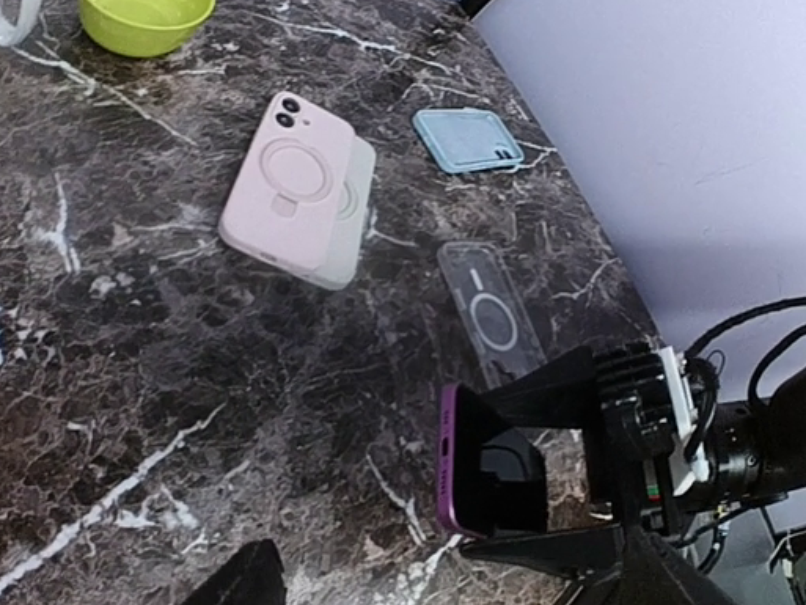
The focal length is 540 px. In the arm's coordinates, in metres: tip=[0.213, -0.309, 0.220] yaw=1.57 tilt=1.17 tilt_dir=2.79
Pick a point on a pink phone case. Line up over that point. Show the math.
Pink phone case: pixel (282, 209)
Going straight down, the gripper lands at: (189, 580)
Gap right in the picture ≈ 0.006 m
Gap up in the picture ≈ 0.232 m
Picture right, in the arm's axes = (cos(yaw), sin(yaw)) = (cos(1.57), sin(1.57)) = (0.001, 1.000)
Picture up, in the arm's axes = (-sin(yaw), cos(yaw)) = (-1.000, 0.001)
Move = gap right * picture right + gap up * picture up = 0.006 * (0.001, 1.000) + 0.232 * (-1.000, 0.001) = (-0.232, 0.006) m
Goal = tip + move = (0.213, -0.309) + (-0.232, 0.006) = (-0.019, -0.303) m
Length of the move = sqrt((-0.232)^2 + 0.006^2) = 0.232 m
Lined up to begin with (within 0.02 m)? 0.232 >= 0.02, so no
